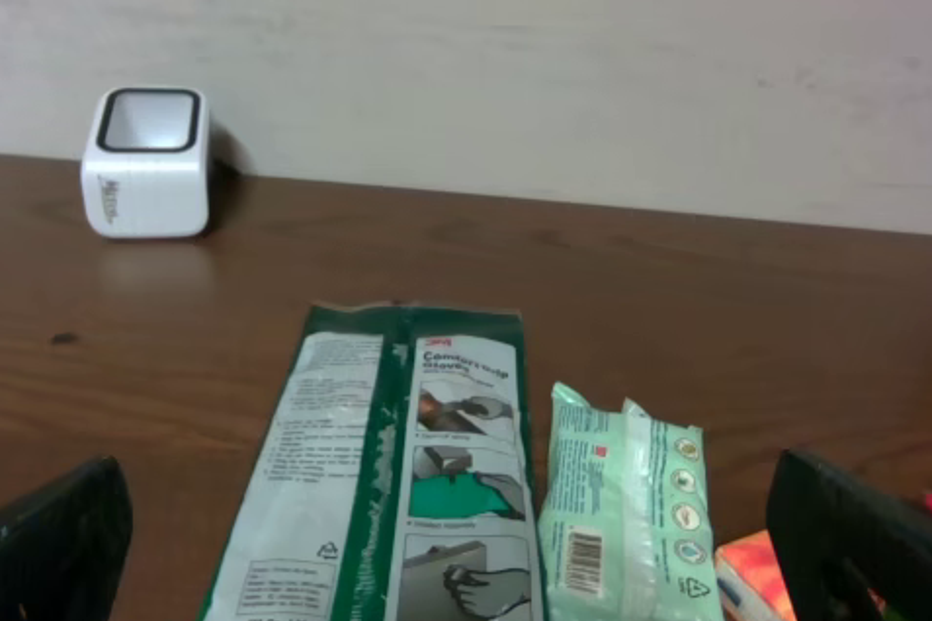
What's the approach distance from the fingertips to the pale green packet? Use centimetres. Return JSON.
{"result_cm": 15}
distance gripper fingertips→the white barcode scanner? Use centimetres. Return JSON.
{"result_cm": 44}
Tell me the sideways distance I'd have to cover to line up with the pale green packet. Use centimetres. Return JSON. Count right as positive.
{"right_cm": 8}
